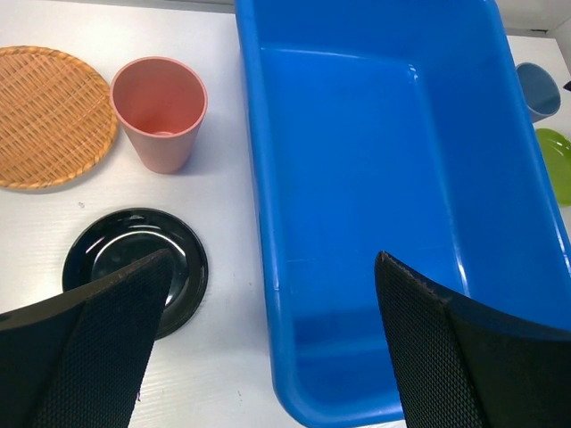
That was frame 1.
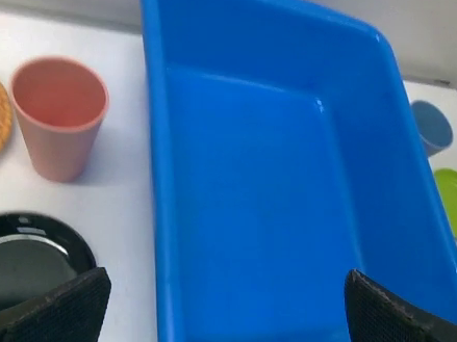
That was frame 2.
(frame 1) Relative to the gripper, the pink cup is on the left.
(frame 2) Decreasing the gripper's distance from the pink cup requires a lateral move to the left.
